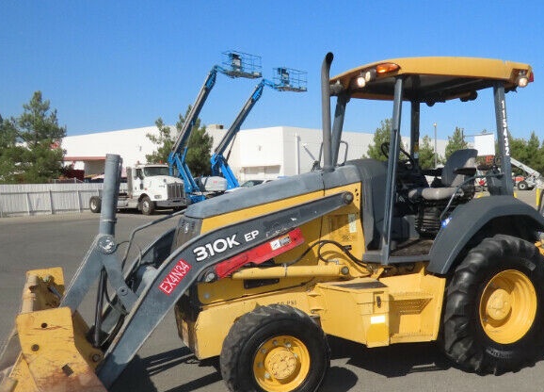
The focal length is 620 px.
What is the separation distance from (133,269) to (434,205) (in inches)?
107

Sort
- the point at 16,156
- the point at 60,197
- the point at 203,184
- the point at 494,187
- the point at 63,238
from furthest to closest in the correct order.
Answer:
the point at 16,156 → the point at 60,197 → the point at 203,184 → the point at 63,238 → the point at 494,187

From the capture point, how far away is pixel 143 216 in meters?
28.6

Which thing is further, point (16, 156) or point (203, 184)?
point (16, 156)

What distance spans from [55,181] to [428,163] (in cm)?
3855

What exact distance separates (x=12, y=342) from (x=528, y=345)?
160 inches

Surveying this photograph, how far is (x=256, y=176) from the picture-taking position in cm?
4673

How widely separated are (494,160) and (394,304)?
6.39 feet

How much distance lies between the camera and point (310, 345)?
4461 millimetres

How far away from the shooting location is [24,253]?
594 inches

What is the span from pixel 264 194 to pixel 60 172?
139ft

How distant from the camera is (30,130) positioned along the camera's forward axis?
44.7m

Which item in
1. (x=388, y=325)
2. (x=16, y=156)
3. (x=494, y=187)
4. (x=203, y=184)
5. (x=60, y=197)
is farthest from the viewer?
(x=16, y=156)

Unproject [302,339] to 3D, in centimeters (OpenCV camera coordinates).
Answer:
(22, 104, 446)

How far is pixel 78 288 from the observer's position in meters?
4.60

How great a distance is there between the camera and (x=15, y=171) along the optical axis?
42.6 metres

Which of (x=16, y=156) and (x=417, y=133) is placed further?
(x=16, y=156)

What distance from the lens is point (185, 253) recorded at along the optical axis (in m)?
4.53

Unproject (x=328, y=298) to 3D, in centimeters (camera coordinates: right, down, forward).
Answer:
(46, 82, 491)

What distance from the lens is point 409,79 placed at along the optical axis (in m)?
5.42

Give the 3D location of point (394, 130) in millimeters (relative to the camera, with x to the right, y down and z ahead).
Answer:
(1003, -534, 4988)

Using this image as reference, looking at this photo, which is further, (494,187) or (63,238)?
(63,238)

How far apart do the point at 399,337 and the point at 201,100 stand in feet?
66.1
